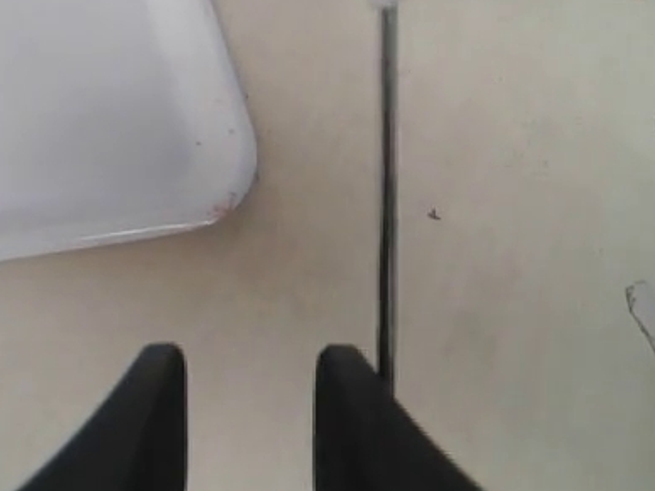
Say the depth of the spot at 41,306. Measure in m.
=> 0.214
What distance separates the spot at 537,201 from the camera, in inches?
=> 13.4
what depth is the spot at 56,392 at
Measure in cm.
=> 21.0
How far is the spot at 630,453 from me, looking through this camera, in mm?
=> 320
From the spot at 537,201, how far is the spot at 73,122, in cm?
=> 19.0
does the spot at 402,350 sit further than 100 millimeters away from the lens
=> yes
